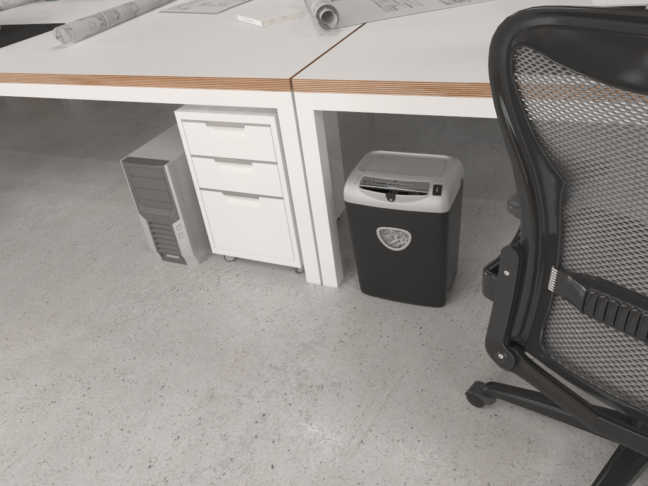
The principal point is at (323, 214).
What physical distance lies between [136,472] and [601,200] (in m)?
1.30

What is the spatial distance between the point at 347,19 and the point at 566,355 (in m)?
1.61

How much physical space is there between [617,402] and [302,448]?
0.83m

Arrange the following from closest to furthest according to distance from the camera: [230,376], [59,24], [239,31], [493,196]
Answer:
1. [230,376]
2. [239,31]
3. [493,196]
4. [59,24]

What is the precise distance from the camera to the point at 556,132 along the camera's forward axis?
86cm

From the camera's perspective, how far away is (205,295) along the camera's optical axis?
2.06m

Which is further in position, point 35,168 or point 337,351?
point 35,168

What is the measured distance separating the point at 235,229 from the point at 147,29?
43.3 inches

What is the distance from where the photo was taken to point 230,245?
6.98 feet

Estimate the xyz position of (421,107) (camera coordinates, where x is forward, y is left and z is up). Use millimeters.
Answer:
(1519, -263, 291)

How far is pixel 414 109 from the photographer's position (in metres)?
1.53

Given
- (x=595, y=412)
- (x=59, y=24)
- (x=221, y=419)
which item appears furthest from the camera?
(x=59, y=24)

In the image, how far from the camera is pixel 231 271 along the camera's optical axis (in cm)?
217

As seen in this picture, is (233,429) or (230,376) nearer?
(233,429)

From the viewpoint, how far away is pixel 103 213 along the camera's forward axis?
2713 millimetres

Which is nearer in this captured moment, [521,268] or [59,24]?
[521,268]

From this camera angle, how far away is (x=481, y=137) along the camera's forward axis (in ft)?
9.61

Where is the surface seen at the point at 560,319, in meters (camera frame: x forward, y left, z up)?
(1.00, -0.42, -0.19)

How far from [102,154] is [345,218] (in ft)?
5.72

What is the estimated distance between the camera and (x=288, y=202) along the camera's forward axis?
189 cm

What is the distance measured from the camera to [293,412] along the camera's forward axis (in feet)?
5.13

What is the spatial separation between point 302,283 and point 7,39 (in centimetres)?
191

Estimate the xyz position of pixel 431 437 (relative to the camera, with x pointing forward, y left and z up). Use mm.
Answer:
(1444, -278, -575)
